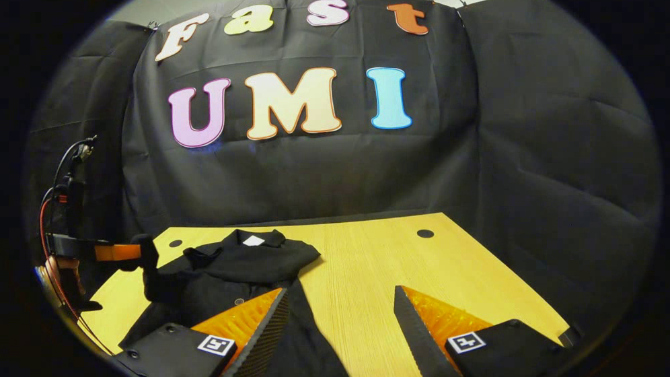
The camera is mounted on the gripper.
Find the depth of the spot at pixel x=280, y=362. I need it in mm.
About 215mm
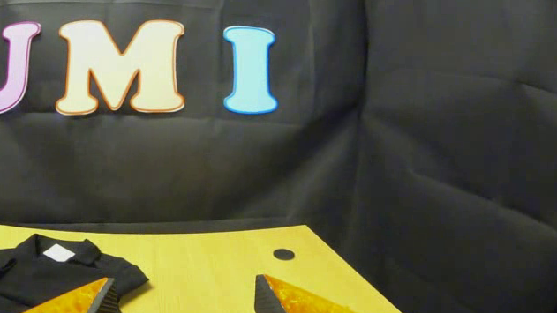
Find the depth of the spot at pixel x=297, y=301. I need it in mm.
About 116mm
